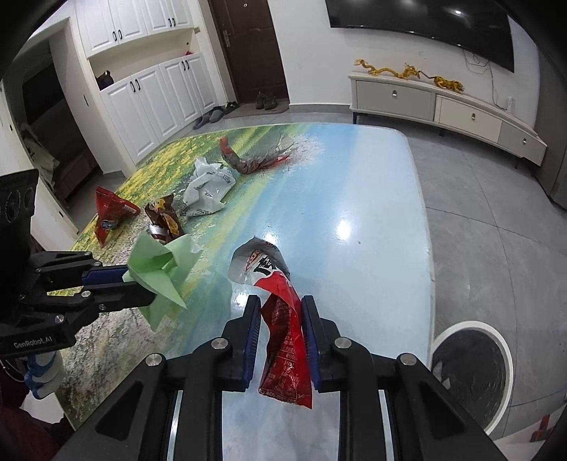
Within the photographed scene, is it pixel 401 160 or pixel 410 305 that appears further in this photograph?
pixel 401 160

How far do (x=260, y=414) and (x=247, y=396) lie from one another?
1.6 cm

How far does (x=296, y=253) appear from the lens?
194mm

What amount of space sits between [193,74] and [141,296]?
2.761m

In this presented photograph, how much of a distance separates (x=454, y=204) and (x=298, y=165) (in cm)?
95.3

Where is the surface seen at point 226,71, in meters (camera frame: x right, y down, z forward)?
(-0.686, -2.230, 2.041)

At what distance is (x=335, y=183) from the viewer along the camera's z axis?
24.6cm

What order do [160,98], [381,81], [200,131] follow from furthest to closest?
1. [200,131]
2. [160,98]
3. [381,81]

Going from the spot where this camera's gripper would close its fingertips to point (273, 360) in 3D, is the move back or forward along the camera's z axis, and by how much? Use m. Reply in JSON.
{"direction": "back", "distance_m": 0.026}

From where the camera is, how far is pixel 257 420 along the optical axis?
0.113 metres

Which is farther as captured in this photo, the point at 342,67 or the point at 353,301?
the point at 342,67

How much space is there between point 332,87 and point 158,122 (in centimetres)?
166.7

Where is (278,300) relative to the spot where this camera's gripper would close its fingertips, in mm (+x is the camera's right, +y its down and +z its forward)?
(-2, -7, -13)

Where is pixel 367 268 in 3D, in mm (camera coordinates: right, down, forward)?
(72, 18, 171)

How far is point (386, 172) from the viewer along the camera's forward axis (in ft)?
0.801

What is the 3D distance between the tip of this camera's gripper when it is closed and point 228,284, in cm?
7.4

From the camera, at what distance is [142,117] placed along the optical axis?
146.3cm

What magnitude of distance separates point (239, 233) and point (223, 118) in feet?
8.154

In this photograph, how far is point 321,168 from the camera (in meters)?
0.269

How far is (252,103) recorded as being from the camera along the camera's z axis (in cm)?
234.8

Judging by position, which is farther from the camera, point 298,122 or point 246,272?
point 298,122

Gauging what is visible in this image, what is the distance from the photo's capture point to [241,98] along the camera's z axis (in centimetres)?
236.7

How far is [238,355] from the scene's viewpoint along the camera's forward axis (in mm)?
76

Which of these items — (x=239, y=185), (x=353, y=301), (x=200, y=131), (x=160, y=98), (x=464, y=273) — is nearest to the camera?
(x=353, y=301)

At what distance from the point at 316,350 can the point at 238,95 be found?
3.110 meters

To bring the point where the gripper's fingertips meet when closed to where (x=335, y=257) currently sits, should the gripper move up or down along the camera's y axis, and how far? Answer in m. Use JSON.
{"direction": "up", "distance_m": 0.028}

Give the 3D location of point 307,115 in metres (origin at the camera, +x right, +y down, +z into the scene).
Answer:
(0.245, -1.171, 1.685)
